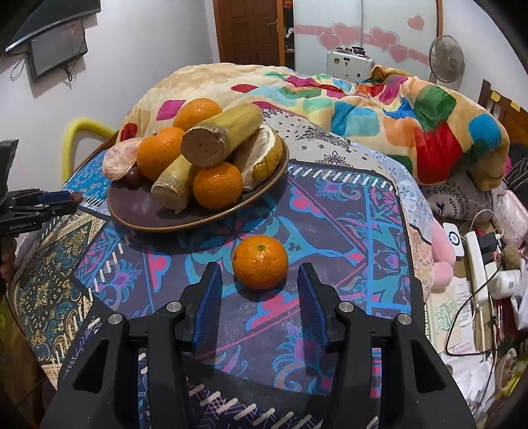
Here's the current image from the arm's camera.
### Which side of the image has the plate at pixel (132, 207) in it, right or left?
left

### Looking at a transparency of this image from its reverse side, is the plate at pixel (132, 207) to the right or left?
right

